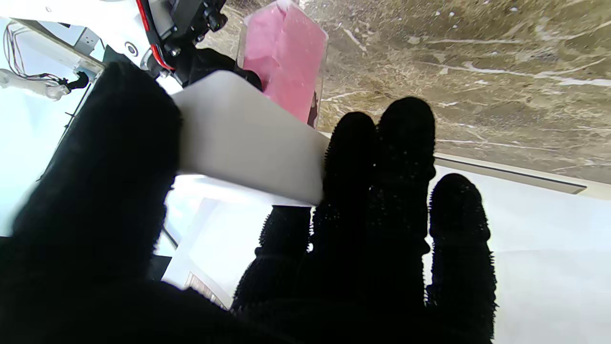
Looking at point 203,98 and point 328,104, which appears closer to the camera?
point 203,98

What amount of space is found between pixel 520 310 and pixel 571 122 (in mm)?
344

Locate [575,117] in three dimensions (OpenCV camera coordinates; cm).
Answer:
(29.4, -6.4, 28.2)

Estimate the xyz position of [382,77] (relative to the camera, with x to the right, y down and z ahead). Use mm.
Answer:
(104, -141, 372)

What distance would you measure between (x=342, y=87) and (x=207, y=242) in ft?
3.03

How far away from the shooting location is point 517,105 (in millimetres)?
305

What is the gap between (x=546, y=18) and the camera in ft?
0.65

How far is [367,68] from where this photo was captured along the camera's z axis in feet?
1.21

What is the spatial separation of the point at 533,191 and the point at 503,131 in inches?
9.19

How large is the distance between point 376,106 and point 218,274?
2.795 feet

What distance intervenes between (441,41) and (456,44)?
1.4cm

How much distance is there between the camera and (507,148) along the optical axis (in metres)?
0.41

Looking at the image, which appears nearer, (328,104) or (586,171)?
(586,171)

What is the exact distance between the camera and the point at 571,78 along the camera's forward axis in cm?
23.7

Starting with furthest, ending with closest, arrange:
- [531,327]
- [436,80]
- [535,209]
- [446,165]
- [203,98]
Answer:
[446,165], [535,209], [531,327], [436,80], [203,98]

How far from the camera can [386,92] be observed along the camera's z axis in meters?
0.41

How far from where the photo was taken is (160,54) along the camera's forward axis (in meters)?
0.21

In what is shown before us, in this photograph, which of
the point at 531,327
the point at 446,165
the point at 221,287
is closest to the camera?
the point at 531,327

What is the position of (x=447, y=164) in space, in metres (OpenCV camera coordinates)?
(0.322, -0.027, 0.604)

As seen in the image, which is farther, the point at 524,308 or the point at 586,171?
the point at 524,308

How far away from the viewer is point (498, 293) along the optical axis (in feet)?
1.57

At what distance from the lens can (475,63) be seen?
0.894 ft

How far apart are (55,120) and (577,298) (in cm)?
385.8
